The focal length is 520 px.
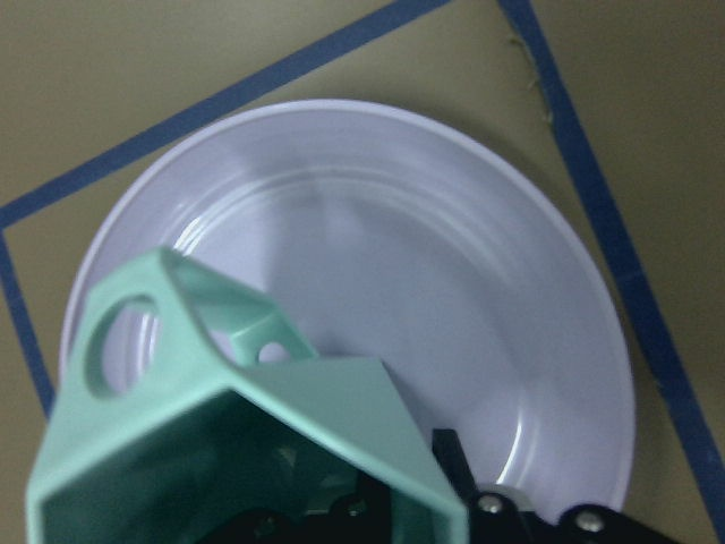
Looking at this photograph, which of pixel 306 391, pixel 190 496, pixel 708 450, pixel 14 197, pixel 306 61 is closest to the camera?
pixel 306 391

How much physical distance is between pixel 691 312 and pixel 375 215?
11.1cm

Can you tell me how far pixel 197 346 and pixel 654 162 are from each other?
0.504ft

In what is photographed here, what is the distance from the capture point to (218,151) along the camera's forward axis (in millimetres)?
191

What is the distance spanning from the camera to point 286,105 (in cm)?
18.0

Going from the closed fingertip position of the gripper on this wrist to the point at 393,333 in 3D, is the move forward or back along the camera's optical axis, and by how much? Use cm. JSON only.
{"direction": "forward", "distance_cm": 3.1}

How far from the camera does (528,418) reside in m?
0.178

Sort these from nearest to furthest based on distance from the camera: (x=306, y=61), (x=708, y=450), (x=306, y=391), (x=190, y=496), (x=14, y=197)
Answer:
(x=306, y=391) → (x=190, y=496) → (x=708, y=450) → (x=306, y=61) → (x=14, y=197)

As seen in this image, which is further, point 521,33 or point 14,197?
point 14,197

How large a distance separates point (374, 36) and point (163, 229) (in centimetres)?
10.8

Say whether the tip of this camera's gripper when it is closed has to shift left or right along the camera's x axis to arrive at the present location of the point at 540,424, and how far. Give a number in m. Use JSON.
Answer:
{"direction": "right", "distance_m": 0.047}

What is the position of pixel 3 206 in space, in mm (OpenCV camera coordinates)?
(-165, -29, 237)

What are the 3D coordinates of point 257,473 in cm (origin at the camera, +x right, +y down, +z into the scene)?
(-3.8, 6.9, 18.0)

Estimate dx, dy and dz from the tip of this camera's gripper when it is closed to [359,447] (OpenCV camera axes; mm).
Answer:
(-14, -19, -44)

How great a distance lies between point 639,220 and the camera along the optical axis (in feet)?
0.574

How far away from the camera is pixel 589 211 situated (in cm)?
17.8

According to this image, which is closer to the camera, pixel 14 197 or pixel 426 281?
pixel 426 281

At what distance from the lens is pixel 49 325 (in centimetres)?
23.4

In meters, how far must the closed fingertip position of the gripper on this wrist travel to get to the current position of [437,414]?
0.031

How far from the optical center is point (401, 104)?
0.193m

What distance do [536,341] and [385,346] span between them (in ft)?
0.173

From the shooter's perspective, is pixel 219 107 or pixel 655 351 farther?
pixel 219 107

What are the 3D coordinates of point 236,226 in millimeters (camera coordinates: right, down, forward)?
(-51, -17, 202)

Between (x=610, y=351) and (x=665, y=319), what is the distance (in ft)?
0.104

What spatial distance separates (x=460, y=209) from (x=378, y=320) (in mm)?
50

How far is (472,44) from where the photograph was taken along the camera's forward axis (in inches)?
7.32

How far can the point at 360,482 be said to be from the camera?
121mm
